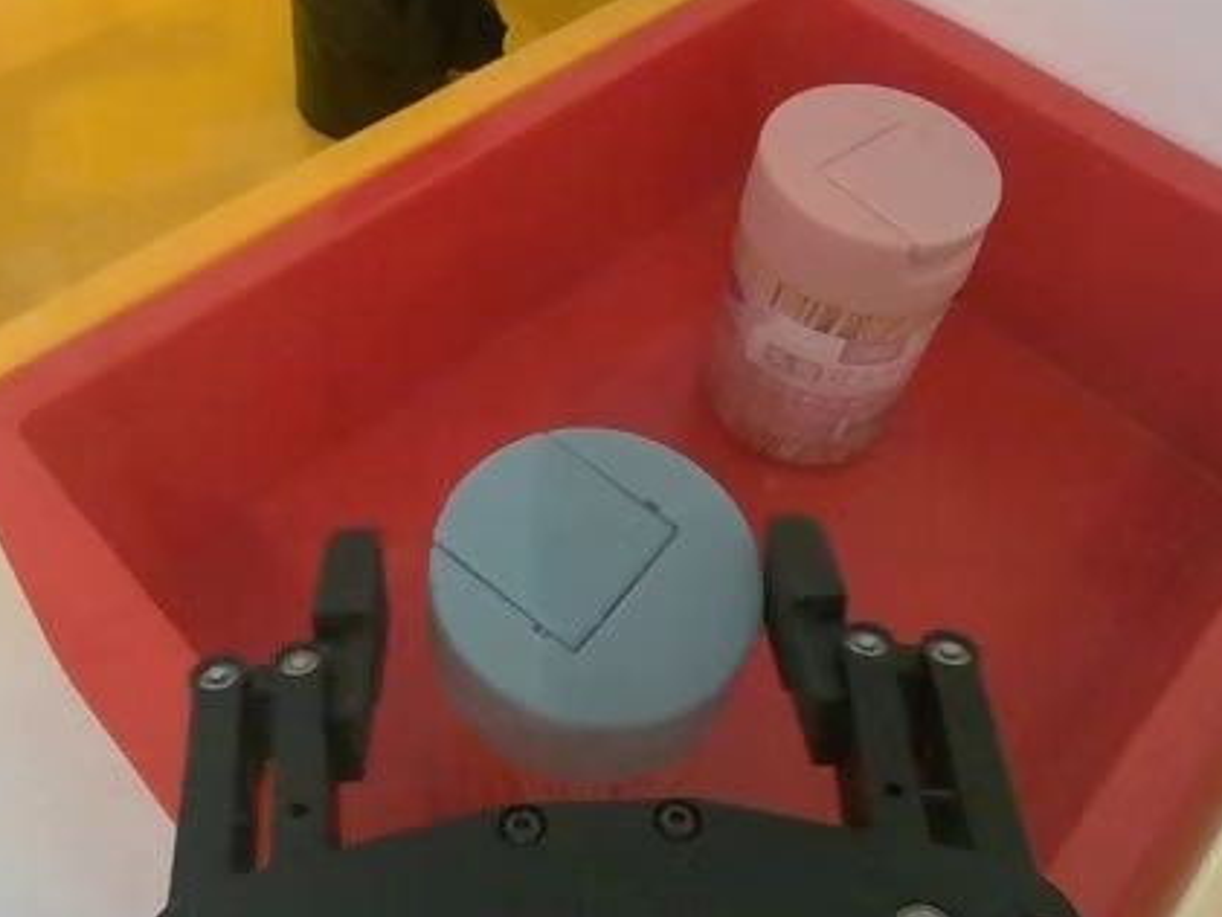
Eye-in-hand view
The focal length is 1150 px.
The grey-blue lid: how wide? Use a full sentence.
In reality, the grey-blue lid is 1.9 inches wide.
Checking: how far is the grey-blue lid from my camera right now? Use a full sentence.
From the viewpoint of this photo, the grey-blue lid is 6.7 inches away.
